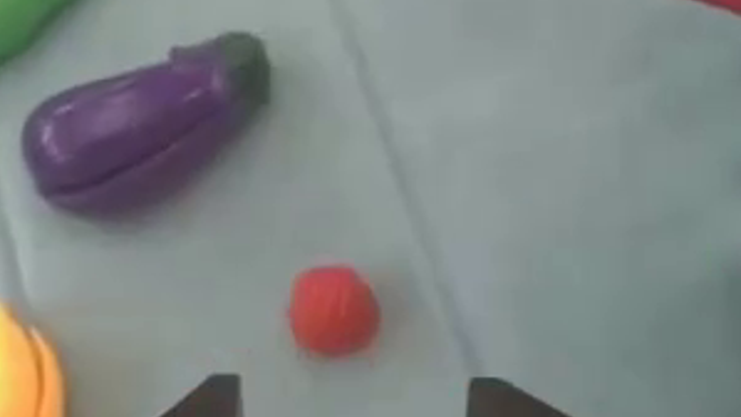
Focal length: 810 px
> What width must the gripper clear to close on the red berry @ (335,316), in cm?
2.3
